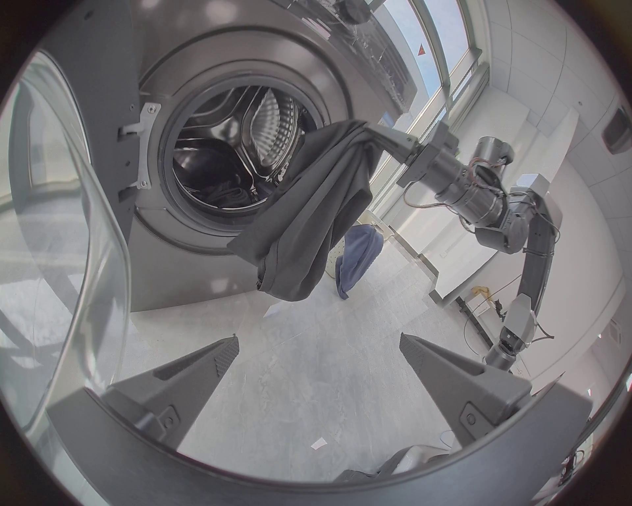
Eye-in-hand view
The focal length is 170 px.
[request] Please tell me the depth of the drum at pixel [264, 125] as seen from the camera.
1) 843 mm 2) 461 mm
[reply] 2)
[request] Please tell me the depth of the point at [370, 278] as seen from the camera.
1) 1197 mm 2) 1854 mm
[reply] 1)
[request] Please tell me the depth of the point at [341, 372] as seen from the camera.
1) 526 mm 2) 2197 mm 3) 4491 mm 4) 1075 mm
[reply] 1)
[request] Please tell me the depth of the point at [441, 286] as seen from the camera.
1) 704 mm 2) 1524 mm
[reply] 2)
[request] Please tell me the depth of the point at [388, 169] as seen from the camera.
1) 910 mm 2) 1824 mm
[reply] 2)
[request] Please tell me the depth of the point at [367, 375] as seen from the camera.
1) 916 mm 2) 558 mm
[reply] 2)
